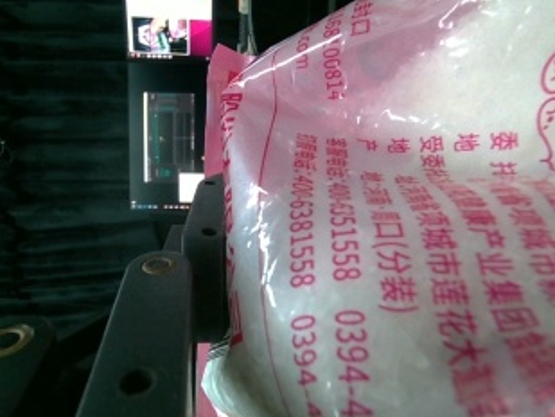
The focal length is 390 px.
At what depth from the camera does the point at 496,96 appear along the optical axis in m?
0.121

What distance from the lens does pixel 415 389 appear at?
0.208 ft

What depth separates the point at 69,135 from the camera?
1.974 meters

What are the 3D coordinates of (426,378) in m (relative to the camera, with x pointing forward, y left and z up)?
(0.064, -0.024, -0.027)

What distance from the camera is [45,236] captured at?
2.032 meters

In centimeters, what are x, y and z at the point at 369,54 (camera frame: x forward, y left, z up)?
(13.5, -3.1, 5.2)

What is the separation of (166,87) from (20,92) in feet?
2.746

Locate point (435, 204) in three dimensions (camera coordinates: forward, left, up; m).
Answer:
(0.087, -0.034, 0.001)

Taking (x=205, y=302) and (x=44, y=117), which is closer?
(x=205, y=302)

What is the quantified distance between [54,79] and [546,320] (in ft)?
7.567

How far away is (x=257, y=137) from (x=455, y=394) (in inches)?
3.04

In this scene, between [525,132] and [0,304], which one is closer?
[525,132]

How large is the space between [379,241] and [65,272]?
2.346m

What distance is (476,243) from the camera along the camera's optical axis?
0.079m

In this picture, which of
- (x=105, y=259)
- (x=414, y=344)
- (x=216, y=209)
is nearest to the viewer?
(x=414, y=344)

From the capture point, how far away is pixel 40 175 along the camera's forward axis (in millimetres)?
1984

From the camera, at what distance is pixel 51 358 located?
0.061m

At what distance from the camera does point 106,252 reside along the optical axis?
82.06 inches

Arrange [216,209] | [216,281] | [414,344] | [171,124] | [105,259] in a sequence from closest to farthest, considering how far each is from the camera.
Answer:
[414,344] → [216,281] → [216,209] → [171,124] → [105,259]

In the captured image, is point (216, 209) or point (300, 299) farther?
point (216, 209)

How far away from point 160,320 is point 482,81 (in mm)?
117

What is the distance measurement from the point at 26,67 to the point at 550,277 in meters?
2.371

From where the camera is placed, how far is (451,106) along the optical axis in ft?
0.423
